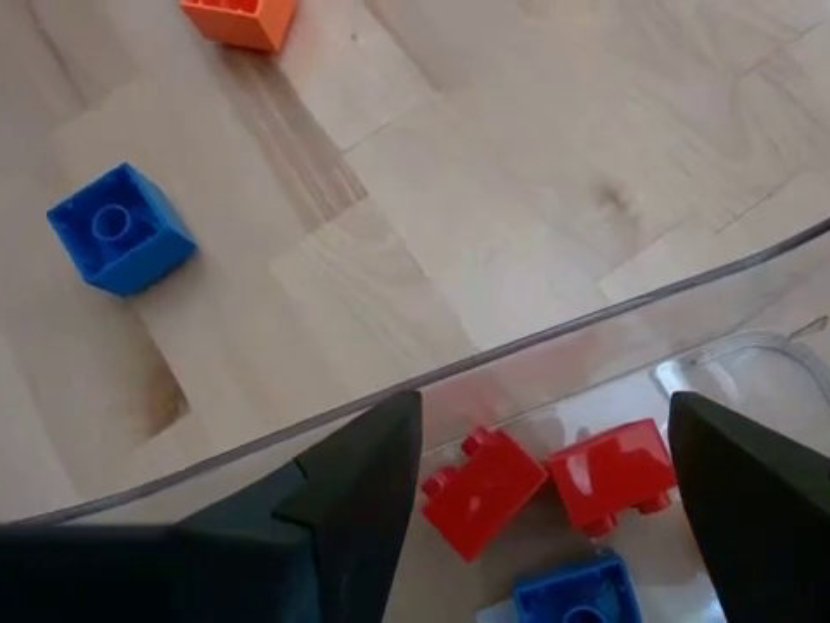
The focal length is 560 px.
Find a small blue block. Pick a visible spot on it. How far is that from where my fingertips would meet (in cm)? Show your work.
Where the fingertips would meet: pixel (547, 410), depth: about 10.9 cm
Small blue block: pixel (121, 232), depth: about 18.9 cm
Forward = object depth - fingertip depth = 18.9 - 10.9 = 8.0 cm
Right of the fingertips: about -13.7 cm
Down from the fingertips: about -4.6 cm
Total distance = sqrt(forward^2 + right^2 + down^2) = sqrt(8.0^2 + (-13.7)^2 + (-4.6)^2) = 16.5 cm
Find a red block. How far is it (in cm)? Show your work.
Location: (479, 492)
Edge pixels: (440, 530), (519, 447)
Apparent size = sqrt((519 - 440)^2 + (530 - 447)^2) = 115 px
Physical size: about 3.2 cm
Distance = focal length * physical size / apparent size = 560 * 3.2 / 115 = 15.6 cm
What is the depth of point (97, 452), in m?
0.19
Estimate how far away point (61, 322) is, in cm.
20.5
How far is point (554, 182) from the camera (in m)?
0.21
